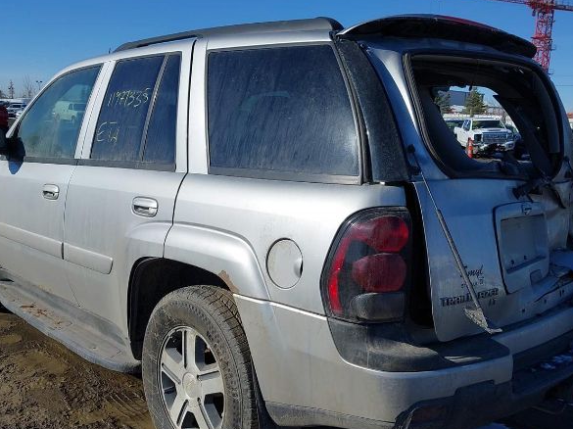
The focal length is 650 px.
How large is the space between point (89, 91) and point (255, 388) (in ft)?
7.59

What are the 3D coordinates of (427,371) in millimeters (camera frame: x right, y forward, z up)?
(506, 2307, -564)

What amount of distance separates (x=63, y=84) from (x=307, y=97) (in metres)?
2.33

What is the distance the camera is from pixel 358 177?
2464mm

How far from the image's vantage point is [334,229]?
2.35m

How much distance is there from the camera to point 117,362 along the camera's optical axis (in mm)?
3413

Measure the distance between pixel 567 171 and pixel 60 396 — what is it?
3.20 meters

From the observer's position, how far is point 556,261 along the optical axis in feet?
11.2

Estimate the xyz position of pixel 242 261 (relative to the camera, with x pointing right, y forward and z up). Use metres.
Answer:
(-0.18, 2.61, -0.19)

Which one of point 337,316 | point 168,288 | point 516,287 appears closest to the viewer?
point 337,316

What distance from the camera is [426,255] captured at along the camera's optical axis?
7.95 feet

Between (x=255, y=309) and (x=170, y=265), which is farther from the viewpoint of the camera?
(x=170, y=265)

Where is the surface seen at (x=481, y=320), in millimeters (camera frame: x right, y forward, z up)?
(749, 2479, -409)

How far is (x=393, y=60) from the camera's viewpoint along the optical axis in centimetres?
268

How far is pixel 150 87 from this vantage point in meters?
3.51

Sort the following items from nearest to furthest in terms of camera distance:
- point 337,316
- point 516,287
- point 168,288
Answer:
point 337,316 → point 516,287 → point 168,288

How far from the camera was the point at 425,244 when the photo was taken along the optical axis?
2.42 meters

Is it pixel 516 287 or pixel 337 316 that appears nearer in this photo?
pixel 337 316

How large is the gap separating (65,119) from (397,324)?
280 centimetres

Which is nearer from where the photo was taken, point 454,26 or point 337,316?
point 337,316

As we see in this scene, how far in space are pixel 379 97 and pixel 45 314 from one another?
9.10 ft

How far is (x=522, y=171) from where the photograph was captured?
3.21 metres

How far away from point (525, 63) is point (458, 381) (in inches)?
75.1
